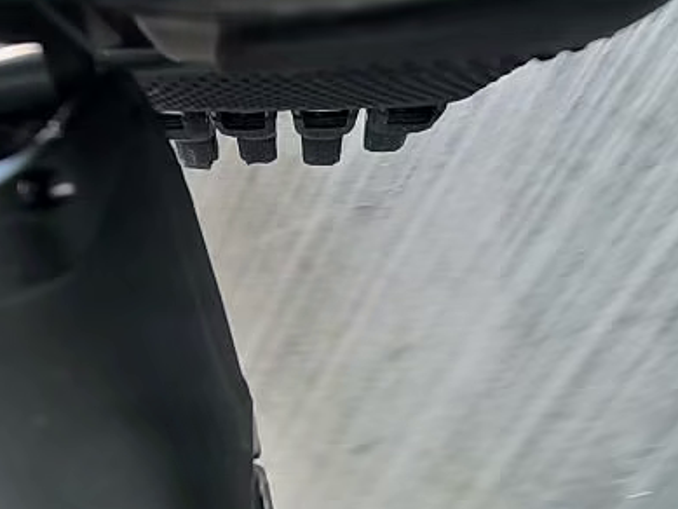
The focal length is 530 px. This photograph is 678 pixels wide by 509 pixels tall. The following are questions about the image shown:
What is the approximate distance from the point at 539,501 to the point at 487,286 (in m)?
0.24

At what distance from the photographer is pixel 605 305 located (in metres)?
0.59

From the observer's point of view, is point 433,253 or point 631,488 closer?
point 631,488

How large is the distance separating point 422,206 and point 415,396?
0.25 m

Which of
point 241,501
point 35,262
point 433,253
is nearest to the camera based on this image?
point 35,262

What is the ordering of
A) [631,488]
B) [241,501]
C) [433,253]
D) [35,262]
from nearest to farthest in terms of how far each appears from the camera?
[35,262] < [241,501] < [631,488] < [433,253]

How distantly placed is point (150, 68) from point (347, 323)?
71.7 centimetres

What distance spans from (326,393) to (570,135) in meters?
0.46

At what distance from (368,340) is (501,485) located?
0.774 feet

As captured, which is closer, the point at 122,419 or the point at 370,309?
the point at 122,419

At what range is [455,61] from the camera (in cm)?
6.4

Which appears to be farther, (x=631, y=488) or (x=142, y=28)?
(x=631, y=488)

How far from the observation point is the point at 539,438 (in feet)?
2.00

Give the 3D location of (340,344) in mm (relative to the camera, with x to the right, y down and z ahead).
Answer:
(1, 132, 772)

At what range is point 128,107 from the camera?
5.4 centimetres

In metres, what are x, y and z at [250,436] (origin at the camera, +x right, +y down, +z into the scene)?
(-0.013, 0.026, 0.073)

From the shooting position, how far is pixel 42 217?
0.04 metres

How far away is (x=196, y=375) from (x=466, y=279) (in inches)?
25.31

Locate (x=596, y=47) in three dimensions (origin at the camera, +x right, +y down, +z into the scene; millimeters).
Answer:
(286, -231, 622)

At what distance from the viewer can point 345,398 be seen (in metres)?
0.76

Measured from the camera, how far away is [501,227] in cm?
66.1

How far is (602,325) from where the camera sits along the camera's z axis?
587mm

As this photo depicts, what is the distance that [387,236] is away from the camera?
0.75 metres
